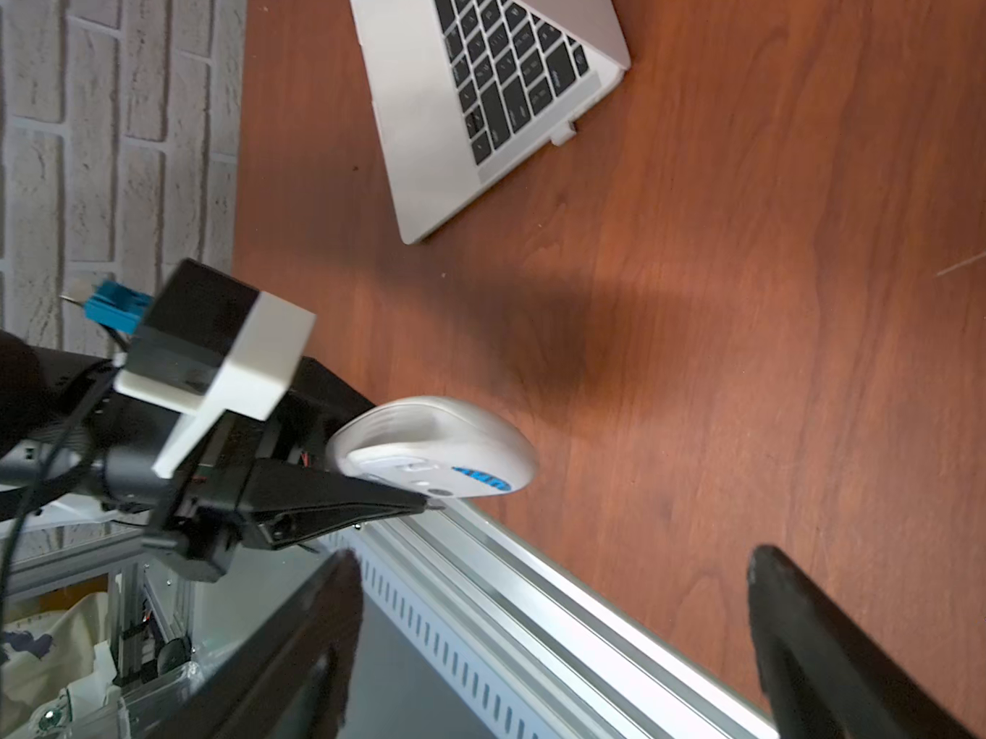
Q1. Can you tell how far the thin silver laptop at (x=494, y=48) is from the camera? Report lengths in inches. No need to be exact.
A1. Roughly 13 inches.

Q2. what sideways move puts the gripper in line with the white oval mouse at (x=436, y=446)? Report lengths in inches. No need to be exact.
A2. Left: 2 inches.

Q3. How far away along the pointing direction is the white oval mouse at (x=436, y=446) from the gripper fingertips? Report lengths in inches. No need to be exact.
A3. Roughly 4 inches.

Q4. State whether the thin silver laptop at (x=494, y=48) appears left or right of the gripper.
A4. Left.

Q5. Am I supposed to move up or down in my camera frame to point at the thin silver laptop at (x=494, y=48)?
A5. Up.

